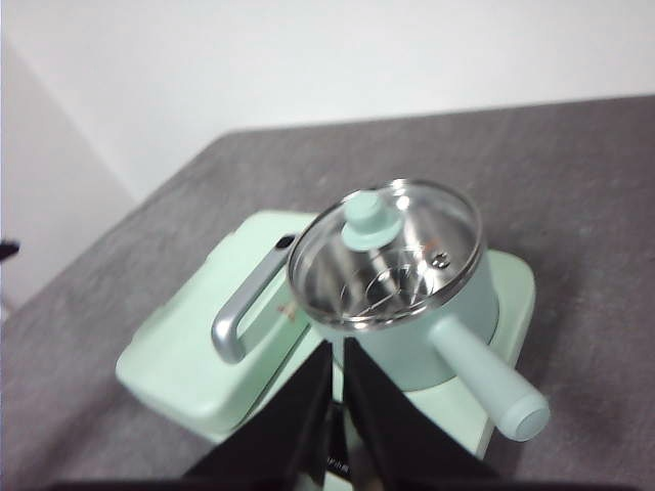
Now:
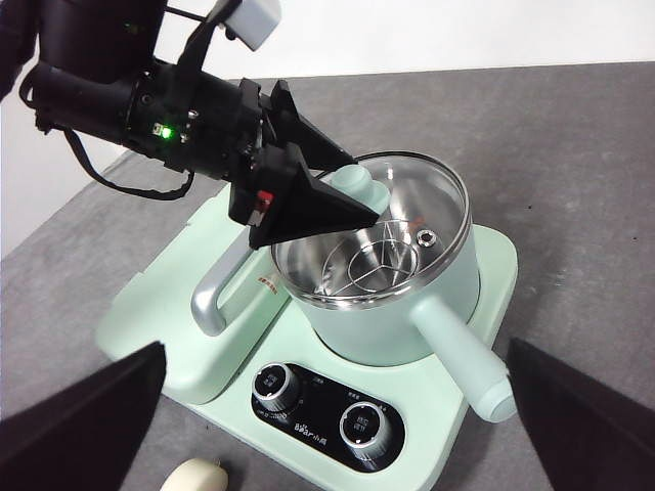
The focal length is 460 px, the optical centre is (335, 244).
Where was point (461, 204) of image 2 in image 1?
[474, 227]
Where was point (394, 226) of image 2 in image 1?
[409, 251]
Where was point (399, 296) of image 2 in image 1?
[415, 316]
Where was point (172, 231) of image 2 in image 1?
[191, 270]
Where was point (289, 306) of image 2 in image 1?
[307, 334]
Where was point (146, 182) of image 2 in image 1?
[166, 226]
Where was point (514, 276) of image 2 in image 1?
[532, 299]
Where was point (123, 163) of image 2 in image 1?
[143, 209]
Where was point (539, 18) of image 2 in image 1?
[541, 58]
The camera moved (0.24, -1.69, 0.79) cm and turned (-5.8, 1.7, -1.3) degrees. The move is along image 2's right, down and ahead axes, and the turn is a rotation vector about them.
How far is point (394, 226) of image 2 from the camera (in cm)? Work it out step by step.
Same point in image 1: (409, 251)
Lens distortion: small
Corrected for the turn = (409, 251) rotated by (5.8, -1.7, 1.3) degrees = (396, 206)
Shift in y = 206 - 226 = -20 px
Pixels from centre = 206 - 244 = -38 px
Depth = (focal length · move down - pixels from centre · move ahead) / shift = (460 · (-1.69) - (-38) · 0.79) / (-20) = (-777.4 - (-30.02)) / (-20) = -747.38 / (-20) = 37.4 cm
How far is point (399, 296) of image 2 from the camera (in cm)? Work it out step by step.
Same point in image 1: (415, 316)
Lens distortion: small
Corrected for the turn = (415, 316) rotated by (5.8, -1.7, 1.3) degrees = (399, 270)
Shift in y = 270 - 296 = -26 px
Pixels from centre = 270 - 244 = 26 px
Depth = (focal length · move down - pixels from centre · move ahead) / shift = (460 · (-1.69) - 26 · 0.79) / (-26) = (-777.4 - 20.54) / (-26) = -797.94 / (-26) = 30.7 cm
